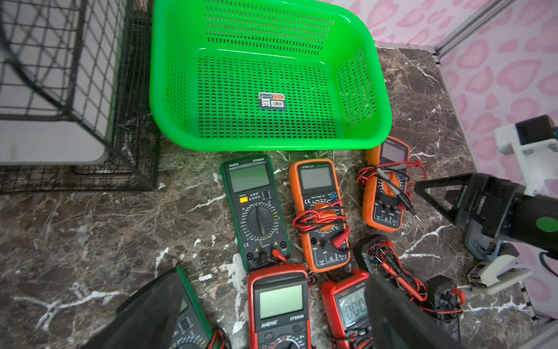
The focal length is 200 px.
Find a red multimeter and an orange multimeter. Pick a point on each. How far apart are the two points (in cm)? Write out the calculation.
Red multimeter: pixel (277, 285), depth ≈ 26.8 cm
Orange multimeter: pixel (320, 220), depth ≈ 31.0 cm
Difference across the image ≈ 10.1 cm
Depth difference = 31.0 - 26.8 = 4.2 cm
Total distance = sqrt(difference across the image^2 + depth difference^2) = sqrt(10.1^2 + 4.2^2) = 10.9 cm
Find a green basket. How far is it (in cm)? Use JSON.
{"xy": [231, 50], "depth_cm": 39.3}
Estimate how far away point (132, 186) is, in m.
0.303
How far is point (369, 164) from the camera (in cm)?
39.7
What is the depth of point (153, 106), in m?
0.241
